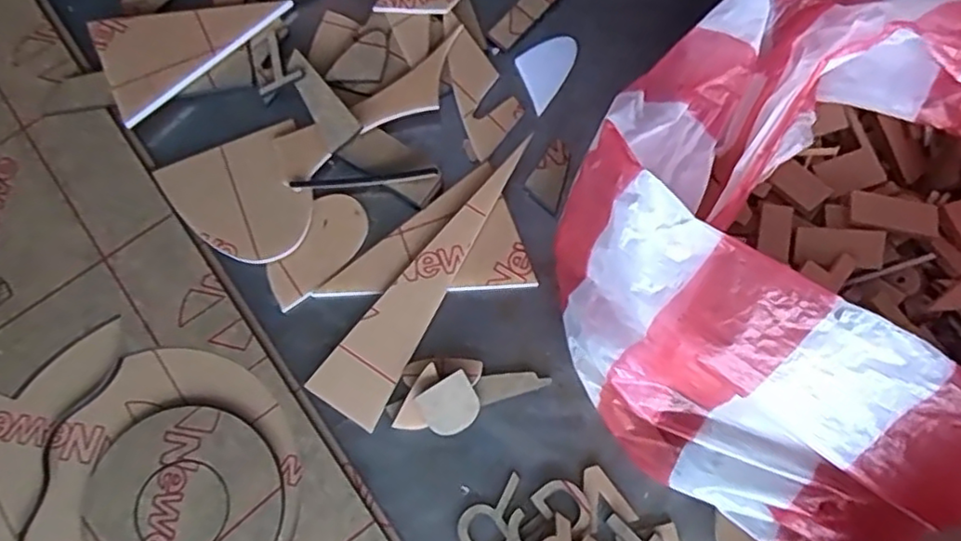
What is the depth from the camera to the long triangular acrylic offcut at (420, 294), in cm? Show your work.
Edges: (529, 136), (367, 432)
True size parallel to the image plane ~ 17.9 cm
Size in the image = sqrt((529 - 367)**2 + (432 - 136)**2) = 337 px
Focal length ~ 650 px
Depth = focal length * true size / size in the image = 650 * 17.9 / 337 = 34.5 cm
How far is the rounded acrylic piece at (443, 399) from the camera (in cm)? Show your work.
Edges: (424, 421), (475, 391)
True size parallel to the image plane ~ 3.0 cm
Size in the image = sqrt((475 - 424)**2 + (421 - 391)**2) = 59 px
Depth = focal length * true size / size in the image = 650 * 3.0 / 59 = 33.1 cm
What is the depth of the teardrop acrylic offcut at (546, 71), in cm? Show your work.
Edges: (517, 56), (542, 114)
True size parallel to the image plane ~ 3.7 cm
Size in the image = sqrt((542 - 517)**2 + (114 - 56)**2) = 63 px
Depth = focal length * true size / size in the image = 650 * 3.7 / 63 = 38.2 cm
